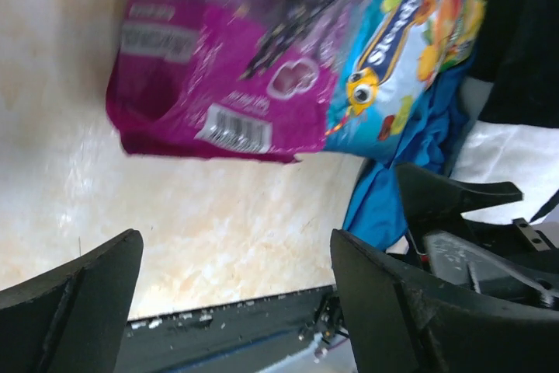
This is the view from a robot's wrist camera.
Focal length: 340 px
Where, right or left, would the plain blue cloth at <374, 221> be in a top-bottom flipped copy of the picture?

right

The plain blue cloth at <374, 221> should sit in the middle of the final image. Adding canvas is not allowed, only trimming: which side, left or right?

left

